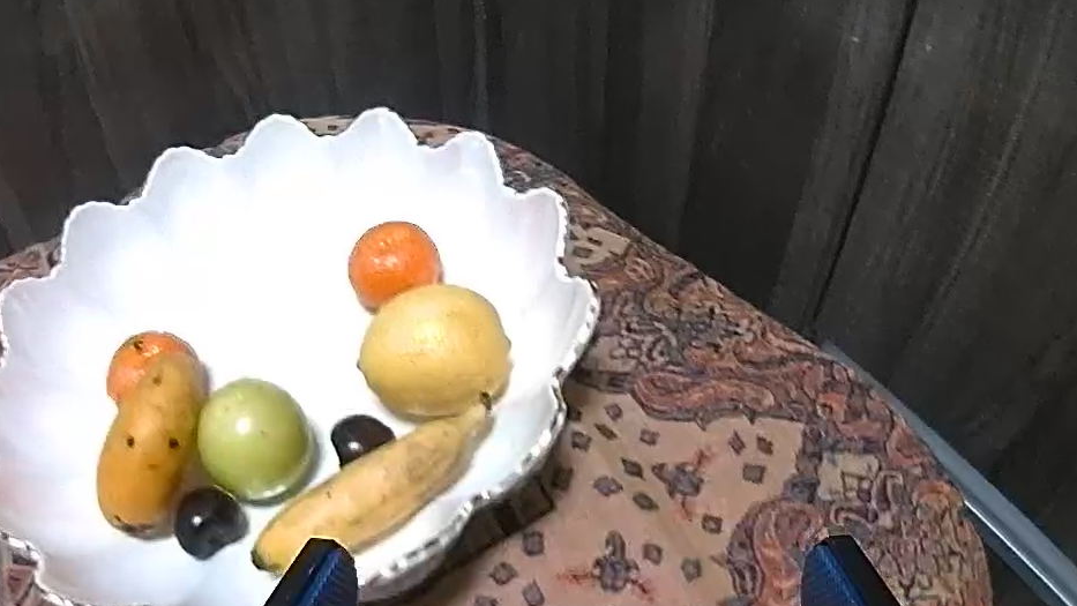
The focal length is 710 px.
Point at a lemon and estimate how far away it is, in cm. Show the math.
Position in the image: (436, 348)
Opposite edges: (365, 377), (501, 324)
Size in pixels = √((501 - 365)² + (377 - 324)²) = 146 px
True size ≈ 6.0 cm
Distance from the camera = focal length × true size / size in pixels = 710 × 6.0 / 146 = 29.2 cm
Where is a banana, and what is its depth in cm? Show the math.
Position in the image: (397, 478)
Opposite edges: (358, 458), (397, 526)
Size in pixels = √((397 - 358)² + (526 - 458)²) = 78 px
True size ≈ 2.8 cm
Distance from the camera = focal length × true size / size in pixels = 710 × 2.8 / 78 = 25.5 cm
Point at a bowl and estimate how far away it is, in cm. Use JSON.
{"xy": [231, 254], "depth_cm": 35.4}
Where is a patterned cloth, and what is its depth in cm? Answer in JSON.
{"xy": [635, 588], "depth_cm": 25.9}
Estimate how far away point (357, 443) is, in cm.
26.9
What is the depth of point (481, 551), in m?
0.27
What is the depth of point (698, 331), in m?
0.35
